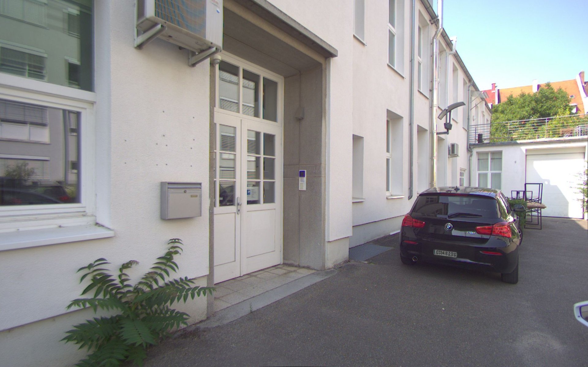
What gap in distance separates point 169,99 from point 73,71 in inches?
29.2

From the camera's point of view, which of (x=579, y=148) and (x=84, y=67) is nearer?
(x=84, y=67)

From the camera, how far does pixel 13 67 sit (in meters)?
2.16

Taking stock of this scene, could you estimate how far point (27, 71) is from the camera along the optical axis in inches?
89.0

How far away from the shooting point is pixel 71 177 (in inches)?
101

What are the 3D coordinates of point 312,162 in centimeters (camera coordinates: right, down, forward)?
(28, -37, 504)

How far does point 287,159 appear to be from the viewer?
17.5 feet

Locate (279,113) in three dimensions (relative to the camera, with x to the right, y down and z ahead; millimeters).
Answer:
(-295, -1243, 5355)

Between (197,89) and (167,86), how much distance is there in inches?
12.9

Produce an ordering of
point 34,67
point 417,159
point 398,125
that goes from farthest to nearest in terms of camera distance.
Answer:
point 417,159, point 398,125, point 34,67

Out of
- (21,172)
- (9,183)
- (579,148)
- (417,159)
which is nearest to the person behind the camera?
(9,183)

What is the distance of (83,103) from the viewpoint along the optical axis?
8.56ft

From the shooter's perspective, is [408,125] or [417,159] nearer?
[408,125]

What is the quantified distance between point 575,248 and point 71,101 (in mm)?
9532

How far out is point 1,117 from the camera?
223cm

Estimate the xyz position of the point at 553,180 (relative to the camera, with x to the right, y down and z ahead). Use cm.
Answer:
(1414, -26, 1660)

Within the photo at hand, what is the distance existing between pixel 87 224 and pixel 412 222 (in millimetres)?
4471

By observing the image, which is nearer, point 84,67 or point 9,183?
point 84,67

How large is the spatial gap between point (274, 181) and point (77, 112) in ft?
10.3

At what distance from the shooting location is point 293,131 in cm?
520

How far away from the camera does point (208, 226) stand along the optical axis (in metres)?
4.18

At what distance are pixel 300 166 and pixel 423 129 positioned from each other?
8.30 meters

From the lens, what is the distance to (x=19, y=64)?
2252 millimetres
